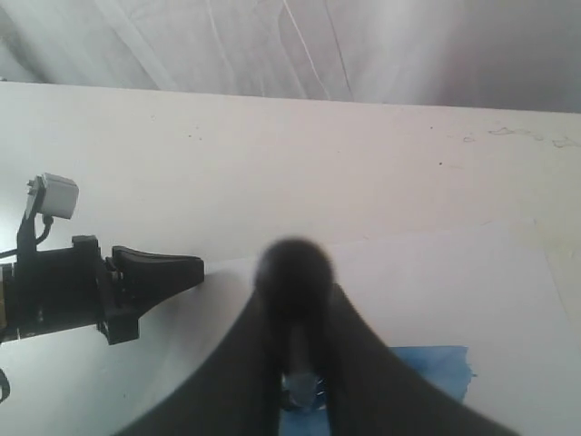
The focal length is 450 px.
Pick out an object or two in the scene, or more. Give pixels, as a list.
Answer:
- silver ferrule (301, 387)

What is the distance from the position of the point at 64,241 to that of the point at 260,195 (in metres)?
0.26

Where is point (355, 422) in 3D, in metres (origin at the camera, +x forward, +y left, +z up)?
(0.061, -0.009, -0.030)

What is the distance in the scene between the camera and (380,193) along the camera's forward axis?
400 millimetres

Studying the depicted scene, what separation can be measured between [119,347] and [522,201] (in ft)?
1.19

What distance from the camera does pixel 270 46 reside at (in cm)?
59.9

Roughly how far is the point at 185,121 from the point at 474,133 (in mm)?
381

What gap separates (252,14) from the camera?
569 millimetres

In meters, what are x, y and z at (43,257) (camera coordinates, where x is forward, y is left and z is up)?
(0.332, 0.182, -0.043)

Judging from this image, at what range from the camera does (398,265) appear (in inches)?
13.72

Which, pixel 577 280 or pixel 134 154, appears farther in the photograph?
pixel 134 154

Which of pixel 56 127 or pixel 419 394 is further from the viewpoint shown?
pixel 56 127

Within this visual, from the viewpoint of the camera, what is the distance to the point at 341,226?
393 millimetres

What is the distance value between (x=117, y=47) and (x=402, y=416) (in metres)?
0.84

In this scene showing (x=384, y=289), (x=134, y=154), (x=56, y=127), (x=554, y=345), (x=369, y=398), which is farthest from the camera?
(x=56, y=127)

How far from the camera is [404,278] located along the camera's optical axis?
0.34 metres

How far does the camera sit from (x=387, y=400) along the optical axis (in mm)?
67

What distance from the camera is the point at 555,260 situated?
0.31 meters
